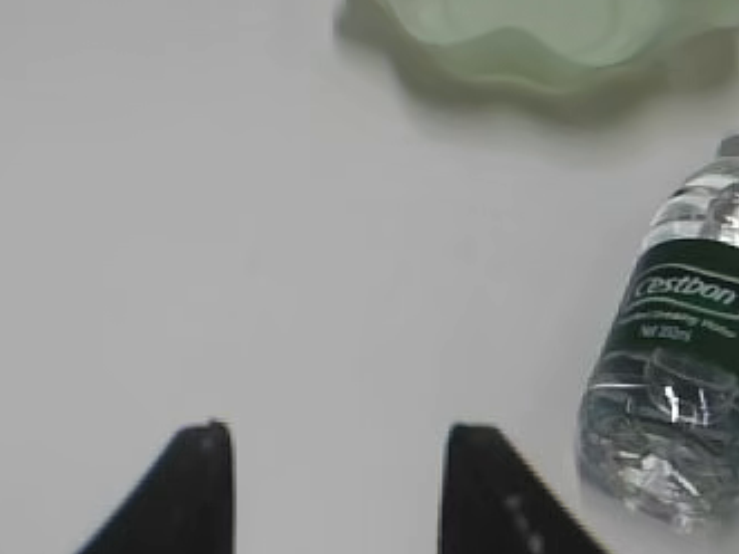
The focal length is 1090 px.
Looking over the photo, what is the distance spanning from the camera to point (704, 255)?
385 millimetres

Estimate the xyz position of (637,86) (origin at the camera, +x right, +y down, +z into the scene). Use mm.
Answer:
(128, -92, 530)

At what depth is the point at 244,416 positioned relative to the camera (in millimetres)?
408

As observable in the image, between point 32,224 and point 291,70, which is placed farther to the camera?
point 291,70

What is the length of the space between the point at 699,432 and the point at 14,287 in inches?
10.45

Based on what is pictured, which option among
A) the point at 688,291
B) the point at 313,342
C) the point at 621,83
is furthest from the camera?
the point at 621,83

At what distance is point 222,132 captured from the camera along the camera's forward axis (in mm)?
502

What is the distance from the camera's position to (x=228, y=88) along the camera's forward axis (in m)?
0.521

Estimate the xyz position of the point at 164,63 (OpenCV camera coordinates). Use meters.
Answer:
(-0.101, -0.105, 0.531)

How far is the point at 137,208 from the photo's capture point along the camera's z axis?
470mm

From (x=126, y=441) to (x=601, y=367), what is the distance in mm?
170

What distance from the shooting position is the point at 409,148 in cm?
49.9

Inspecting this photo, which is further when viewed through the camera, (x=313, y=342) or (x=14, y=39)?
(x=14, y=39)

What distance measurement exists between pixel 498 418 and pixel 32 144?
0.804 ft

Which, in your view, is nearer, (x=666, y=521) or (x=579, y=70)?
(x=666, y=521)

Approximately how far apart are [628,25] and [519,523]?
0.497 metres

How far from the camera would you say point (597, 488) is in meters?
0.395

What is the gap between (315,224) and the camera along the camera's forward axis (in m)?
0.468

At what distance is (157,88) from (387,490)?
235 mm

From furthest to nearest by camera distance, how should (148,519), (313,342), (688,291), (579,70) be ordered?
(579,70)
(313,342)
(688,291)
(148,519)

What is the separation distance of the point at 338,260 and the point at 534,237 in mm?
84

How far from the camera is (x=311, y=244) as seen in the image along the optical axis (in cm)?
46.1

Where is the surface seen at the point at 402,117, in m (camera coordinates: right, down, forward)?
(0.016, -0.075, 0.512)
